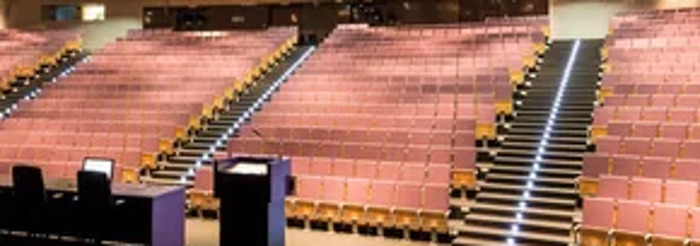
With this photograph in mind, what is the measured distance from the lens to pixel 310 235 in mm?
6456

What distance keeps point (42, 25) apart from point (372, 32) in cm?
860

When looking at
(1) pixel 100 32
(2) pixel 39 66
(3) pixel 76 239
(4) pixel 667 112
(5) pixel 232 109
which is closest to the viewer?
(3) pixel 76 239

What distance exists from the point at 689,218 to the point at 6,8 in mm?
16056

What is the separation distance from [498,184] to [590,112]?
7.80 feet

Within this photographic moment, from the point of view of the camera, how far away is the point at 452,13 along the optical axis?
53.4 ft

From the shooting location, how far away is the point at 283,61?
1307cm

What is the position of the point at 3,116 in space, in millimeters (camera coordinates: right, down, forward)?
(-5192, -79, 10093)

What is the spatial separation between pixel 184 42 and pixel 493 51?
597 cm

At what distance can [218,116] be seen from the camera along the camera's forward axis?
387 inches

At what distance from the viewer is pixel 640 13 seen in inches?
552

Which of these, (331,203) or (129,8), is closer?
(331,203)

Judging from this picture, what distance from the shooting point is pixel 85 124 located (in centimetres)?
868

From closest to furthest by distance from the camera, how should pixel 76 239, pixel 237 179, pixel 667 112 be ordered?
pixel 237 179 < pixel 76 239 < pixel 667 112

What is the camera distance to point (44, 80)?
12.1 meters

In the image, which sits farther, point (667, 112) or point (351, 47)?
point (351, 47)

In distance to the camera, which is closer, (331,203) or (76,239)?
(76,239)

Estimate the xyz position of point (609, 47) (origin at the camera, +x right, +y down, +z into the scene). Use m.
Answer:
(3.69, -1.13, 11.40)

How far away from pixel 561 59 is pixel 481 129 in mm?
4136

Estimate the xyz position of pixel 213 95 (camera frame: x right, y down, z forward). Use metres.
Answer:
(-1.95, -0.39, 10.09)

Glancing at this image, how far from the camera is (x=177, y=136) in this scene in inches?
342

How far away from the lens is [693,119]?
768 cm

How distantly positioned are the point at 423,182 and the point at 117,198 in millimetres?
3053
